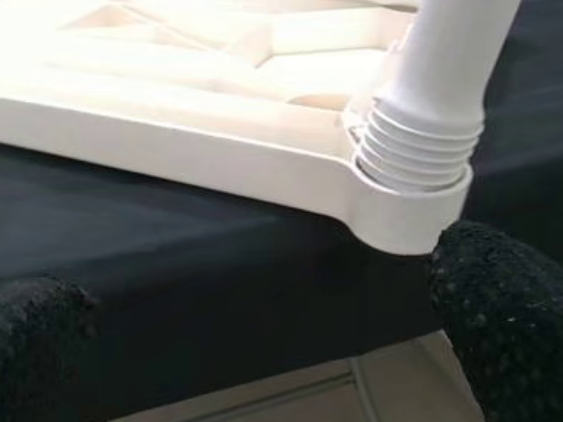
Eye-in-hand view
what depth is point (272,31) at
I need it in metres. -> About 0.526 m from the camera.
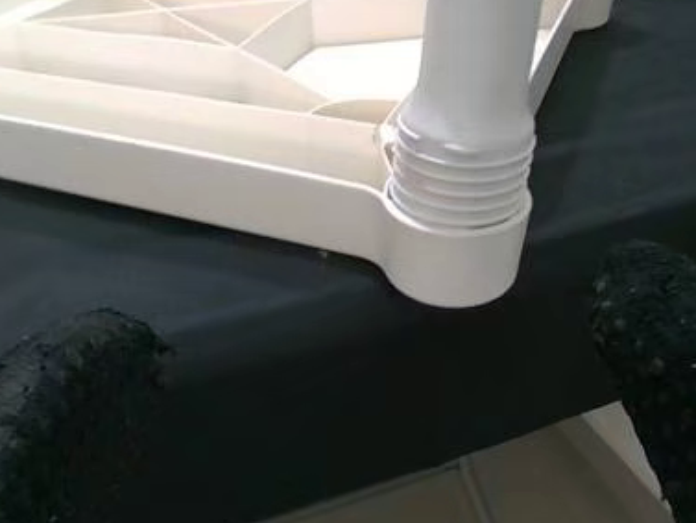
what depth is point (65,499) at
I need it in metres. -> About 0.072 m from the camera.
